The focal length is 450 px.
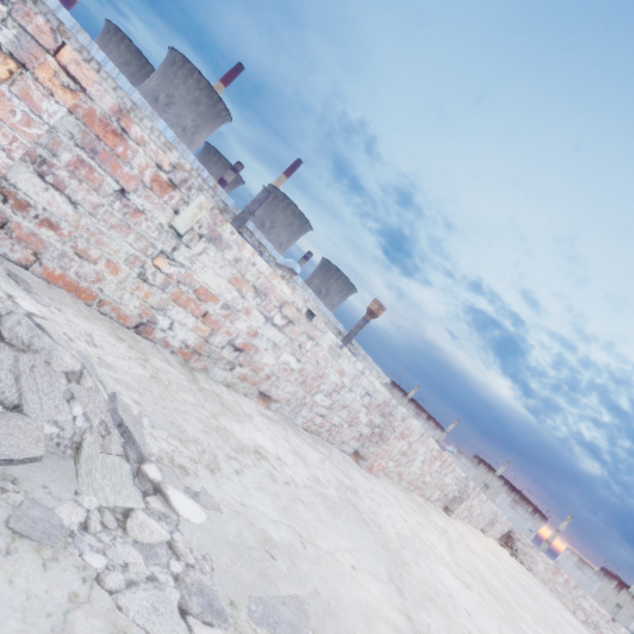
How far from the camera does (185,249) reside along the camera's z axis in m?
2.54

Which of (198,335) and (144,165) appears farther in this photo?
(198,335)

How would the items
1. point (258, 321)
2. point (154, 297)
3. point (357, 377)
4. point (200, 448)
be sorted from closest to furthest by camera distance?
point (200, 448) → point (154, 297) → point (258, 321) → point (357, 377)

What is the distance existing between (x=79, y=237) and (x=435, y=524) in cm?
527

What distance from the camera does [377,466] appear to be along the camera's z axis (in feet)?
16.0

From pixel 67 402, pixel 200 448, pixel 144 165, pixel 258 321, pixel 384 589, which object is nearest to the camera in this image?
pixel 67 402

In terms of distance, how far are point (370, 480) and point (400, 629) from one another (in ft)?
9.00

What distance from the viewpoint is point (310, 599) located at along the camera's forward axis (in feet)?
4.62

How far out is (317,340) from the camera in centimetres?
351

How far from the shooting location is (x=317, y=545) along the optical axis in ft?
6.14

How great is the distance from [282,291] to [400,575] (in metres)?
1.92

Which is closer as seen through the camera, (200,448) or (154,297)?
(200,448)

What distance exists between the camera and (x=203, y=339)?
2893 mm

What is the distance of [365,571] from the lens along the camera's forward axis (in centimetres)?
203

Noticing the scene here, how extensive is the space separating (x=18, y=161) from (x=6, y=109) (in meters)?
0.30

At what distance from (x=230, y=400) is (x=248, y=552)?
157 centimetres

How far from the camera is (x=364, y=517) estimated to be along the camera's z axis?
294cm

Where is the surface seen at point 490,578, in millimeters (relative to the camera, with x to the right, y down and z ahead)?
(2196, 3316, 5111)

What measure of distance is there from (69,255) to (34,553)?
1.67m

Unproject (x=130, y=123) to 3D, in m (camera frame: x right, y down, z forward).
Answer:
(-0.78, -0.80, 2.13)

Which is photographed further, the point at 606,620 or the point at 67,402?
the point at 606,620

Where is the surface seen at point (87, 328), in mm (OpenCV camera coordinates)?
(-1001, 68, 2112)

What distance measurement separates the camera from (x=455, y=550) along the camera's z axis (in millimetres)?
4859
